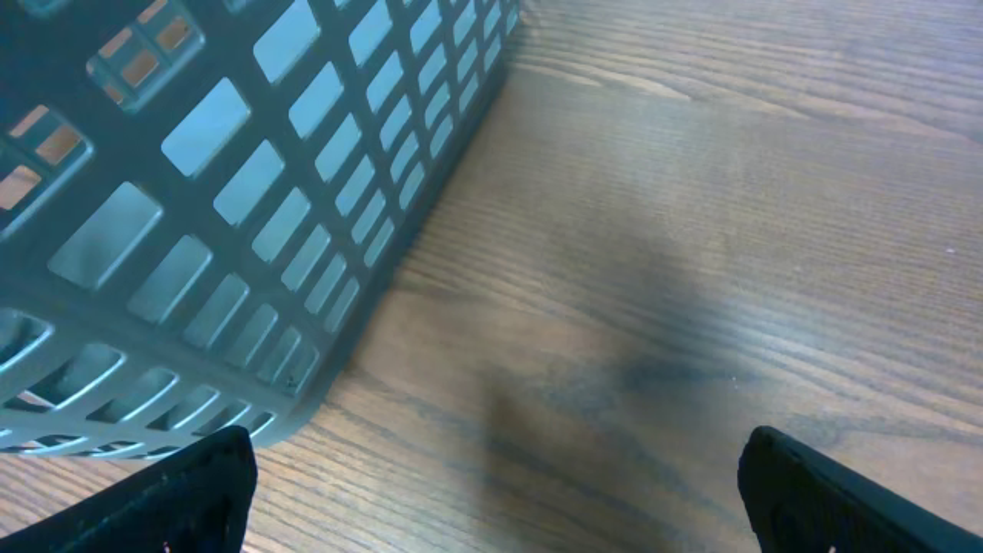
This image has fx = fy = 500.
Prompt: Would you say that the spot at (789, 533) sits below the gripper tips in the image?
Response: Yes.

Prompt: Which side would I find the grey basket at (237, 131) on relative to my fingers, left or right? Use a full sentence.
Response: For alignment with the grey basket, the direction of travel is left.

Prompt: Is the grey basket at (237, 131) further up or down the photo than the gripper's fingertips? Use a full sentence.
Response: In the photo, the grey basket at (237, 131) appears further up.

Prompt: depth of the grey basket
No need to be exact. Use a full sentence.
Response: The picture puts the grey basket at a depth of 14 cm.

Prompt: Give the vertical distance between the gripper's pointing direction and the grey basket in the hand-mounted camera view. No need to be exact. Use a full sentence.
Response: On the wrist cam picture, the grey basket is away from where the fingers aim, vertically, by 5 cm up.

